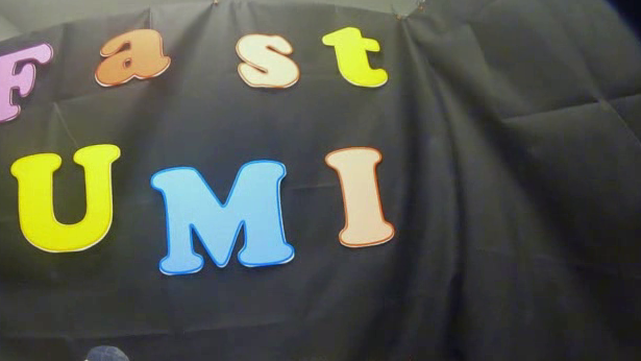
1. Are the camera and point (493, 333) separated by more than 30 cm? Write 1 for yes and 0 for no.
1
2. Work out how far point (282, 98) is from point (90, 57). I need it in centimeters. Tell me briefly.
The 3D distance between point (282, 98) and point (90, 57) comes to 60.9 cm.
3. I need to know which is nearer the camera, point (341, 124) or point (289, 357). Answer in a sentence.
Looking at point (341, 124) and point (289, 357), the camera sits closer to point (289, 357).
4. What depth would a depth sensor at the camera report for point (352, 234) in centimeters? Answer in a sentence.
Relative to the camera, point (352, 234) sits at a depth of 93.0 cm.
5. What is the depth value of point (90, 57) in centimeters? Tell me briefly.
By my estimate, point (90, 57) is 82.7 cm from the camera.
